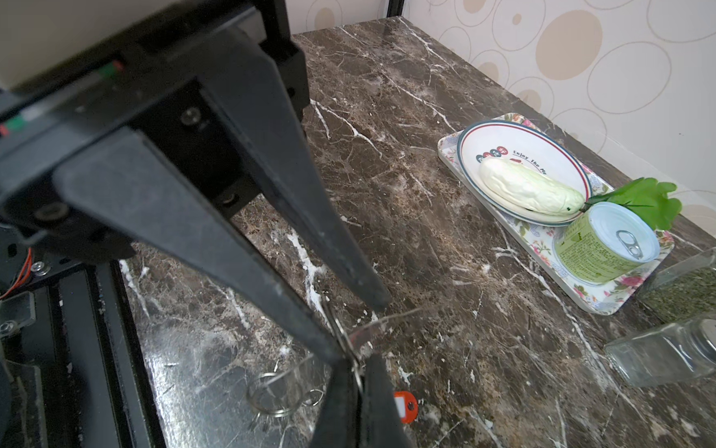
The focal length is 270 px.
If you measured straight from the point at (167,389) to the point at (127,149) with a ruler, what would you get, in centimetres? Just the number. 24.7
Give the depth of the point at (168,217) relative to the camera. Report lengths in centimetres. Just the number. 6.7
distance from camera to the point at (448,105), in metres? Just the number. 0.512
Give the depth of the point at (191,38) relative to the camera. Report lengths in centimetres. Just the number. 7.8
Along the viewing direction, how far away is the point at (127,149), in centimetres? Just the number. 6.5
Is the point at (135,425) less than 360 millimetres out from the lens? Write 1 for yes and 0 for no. 1
